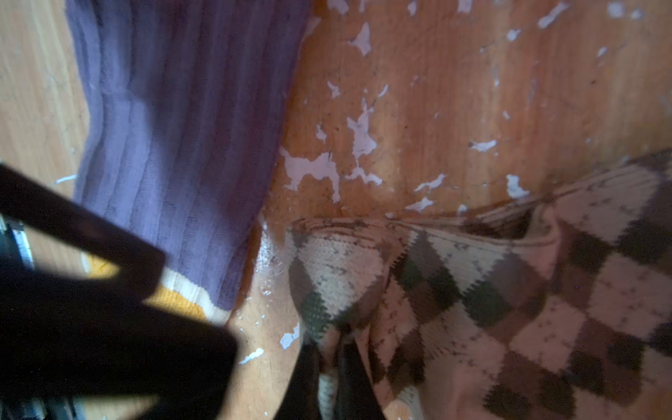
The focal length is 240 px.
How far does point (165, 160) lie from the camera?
0.103m

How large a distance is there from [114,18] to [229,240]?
87 millimetres

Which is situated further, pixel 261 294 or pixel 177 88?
pixel 261 294

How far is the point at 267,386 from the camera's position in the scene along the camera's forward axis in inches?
5.40

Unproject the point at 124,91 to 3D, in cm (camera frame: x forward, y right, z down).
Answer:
(9.6, -8.4, -4.3)

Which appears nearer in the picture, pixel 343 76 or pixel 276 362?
pixel 343 76

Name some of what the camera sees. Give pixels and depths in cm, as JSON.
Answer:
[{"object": "beige argyle sock", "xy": [491, 291], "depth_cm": 8.0}]

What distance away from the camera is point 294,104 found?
0.098 m

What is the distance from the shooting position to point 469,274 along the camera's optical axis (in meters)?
0.082

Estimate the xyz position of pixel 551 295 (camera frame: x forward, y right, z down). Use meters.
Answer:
(0.083, 0.078, 0.030)

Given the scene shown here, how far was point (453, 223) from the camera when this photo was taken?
9.4cm

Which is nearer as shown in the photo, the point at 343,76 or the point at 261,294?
the point at 343,76

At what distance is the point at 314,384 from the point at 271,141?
8.0 centimetres

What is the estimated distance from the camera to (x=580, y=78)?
79mm

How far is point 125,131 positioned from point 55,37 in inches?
2.39

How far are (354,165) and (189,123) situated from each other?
0.229ft

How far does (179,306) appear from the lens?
0.122 metres

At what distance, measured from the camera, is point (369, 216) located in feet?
0.337
